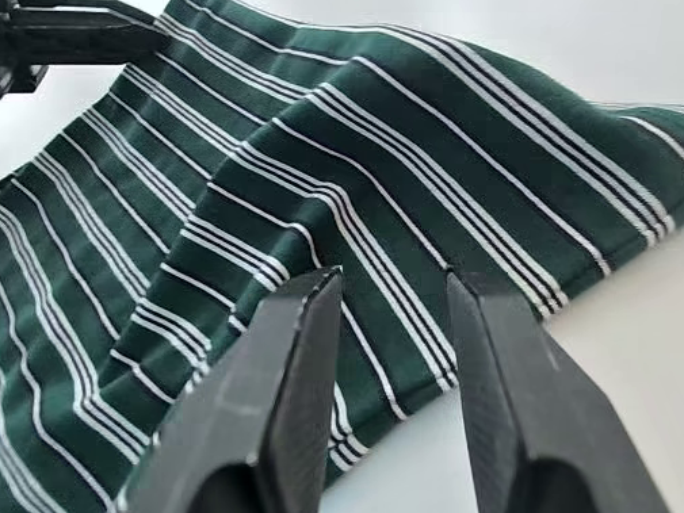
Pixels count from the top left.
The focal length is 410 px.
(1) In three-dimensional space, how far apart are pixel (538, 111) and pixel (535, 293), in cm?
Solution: 7.1 centimeters.
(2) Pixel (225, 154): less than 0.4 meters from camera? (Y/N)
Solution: Y.
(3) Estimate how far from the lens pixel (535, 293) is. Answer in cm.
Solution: 13.5 centimeters.
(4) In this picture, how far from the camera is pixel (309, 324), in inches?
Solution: 2.8 inches.
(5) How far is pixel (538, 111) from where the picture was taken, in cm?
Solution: 15.3 centimeters.
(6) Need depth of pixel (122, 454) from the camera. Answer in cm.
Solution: 17.7 centimeters.
